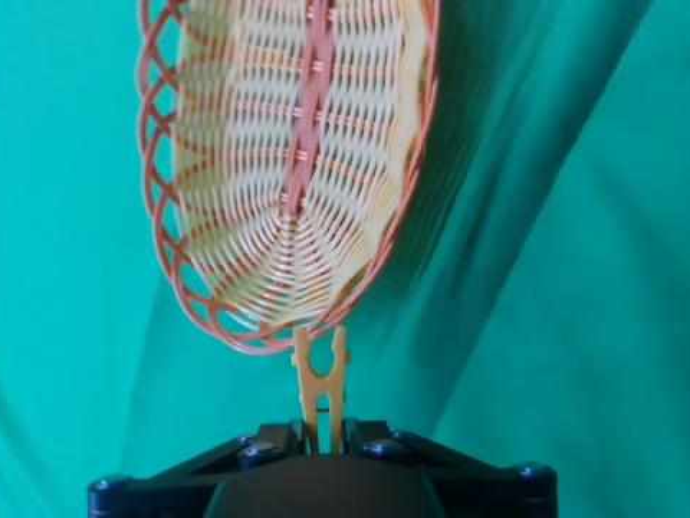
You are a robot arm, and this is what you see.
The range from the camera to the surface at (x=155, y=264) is 37.8 cm.
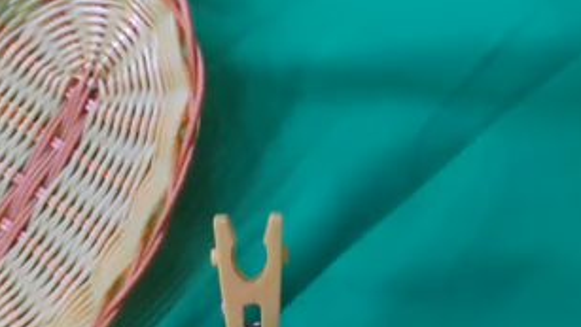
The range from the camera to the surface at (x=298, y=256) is 30.8 cm.
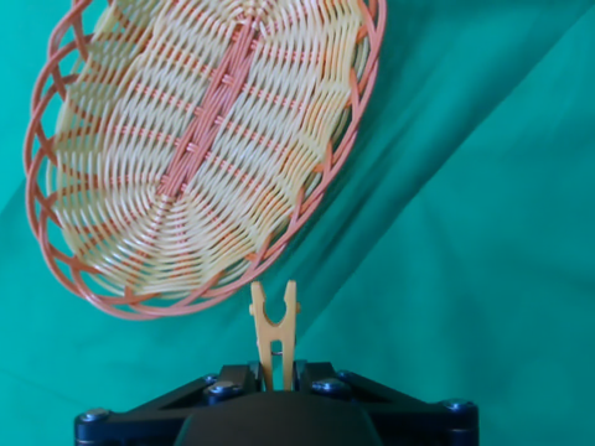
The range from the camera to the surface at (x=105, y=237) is 29.4 cm.
